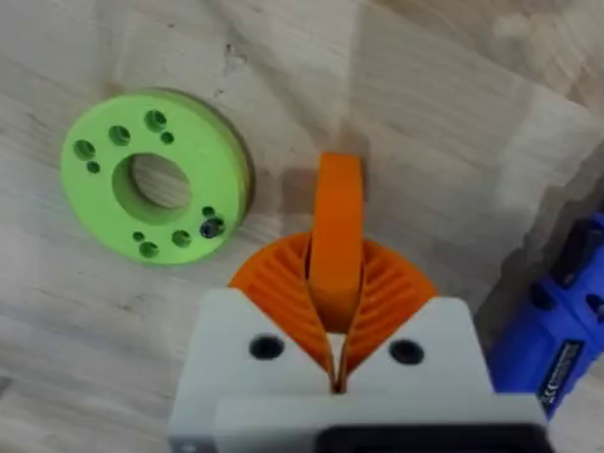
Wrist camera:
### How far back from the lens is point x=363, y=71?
210 mm.

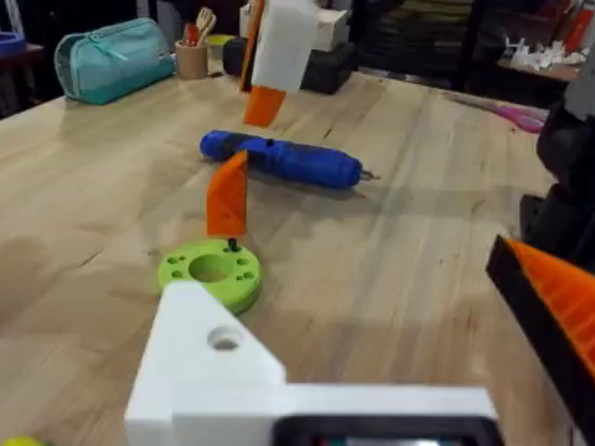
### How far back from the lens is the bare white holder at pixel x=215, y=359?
97 mm.

